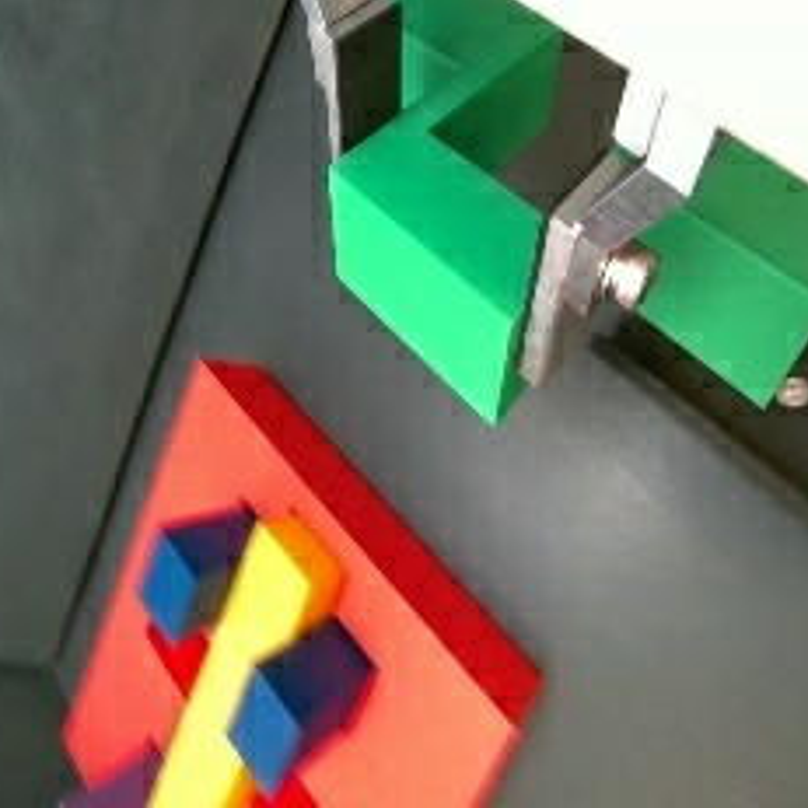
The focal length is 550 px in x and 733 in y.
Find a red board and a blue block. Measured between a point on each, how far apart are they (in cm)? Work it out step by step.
Red board: pixel (452, 694), depth ≈ 24.9 cm
Blue block: pixel (299, 697), depth ≈ 23.1 cm
Offset across the image ≈ 6.7 cm
Depth offset = 24.9 − 23.1 = 1.8 cm
Total distance = √(offset across the image² + depth offset²) = √(6.7² + 1.8²) = 6.9 cm
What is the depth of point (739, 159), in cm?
16.3
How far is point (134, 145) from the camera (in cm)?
37.1
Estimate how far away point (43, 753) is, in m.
0.42
